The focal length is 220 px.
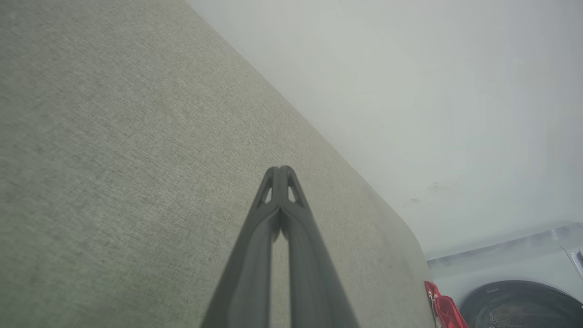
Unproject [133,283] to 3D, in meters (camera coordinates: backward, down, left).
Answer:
(-0.131, 0.078, 0.095)

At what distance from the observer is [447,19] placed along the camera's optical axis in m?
0.489

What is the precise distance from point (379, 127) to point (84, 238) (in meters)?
0.690

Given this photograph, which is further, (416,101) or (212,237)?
(416,101)

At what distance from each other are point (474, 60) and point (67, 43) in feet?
2.410

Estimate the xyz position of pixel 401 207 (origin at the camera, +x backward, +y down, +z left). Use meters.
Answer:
(-0.887, 0.210, -0.441)

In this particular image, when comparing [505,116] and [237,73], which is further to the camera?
[505,116]

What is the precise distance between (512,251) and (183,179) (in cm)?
134.4

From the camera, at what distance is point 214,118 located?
0.804 ft

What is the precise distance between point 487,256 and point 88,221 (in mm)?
1384

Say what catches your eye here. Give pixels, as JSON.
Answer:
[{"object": "dark round appliance door", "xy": [519, 305]}]

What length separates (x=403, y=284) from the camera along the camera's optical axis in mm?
380

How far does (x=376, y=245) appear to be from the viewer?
14.79 inches

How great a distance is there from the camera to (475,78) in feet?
1.825

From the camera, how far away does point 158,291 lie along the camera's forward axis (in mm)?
139

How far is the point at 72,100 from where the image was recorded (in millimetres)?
151

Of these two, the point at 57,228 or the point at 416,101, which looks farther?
the point at 416,101

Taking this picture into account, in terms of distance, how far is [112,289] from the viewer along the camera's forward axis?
12.3cm
